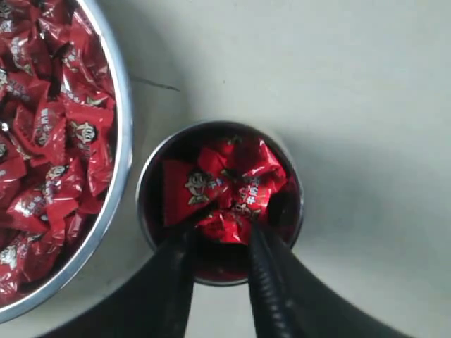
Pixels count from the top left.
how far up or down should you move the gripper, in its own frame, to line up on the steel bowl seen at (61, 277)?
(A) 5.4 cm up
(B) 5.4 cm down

(B) 5.4 cm down

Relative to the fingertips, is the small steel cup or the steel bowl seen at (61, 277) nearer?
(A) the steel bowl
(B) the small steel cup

(B) the small steel cup

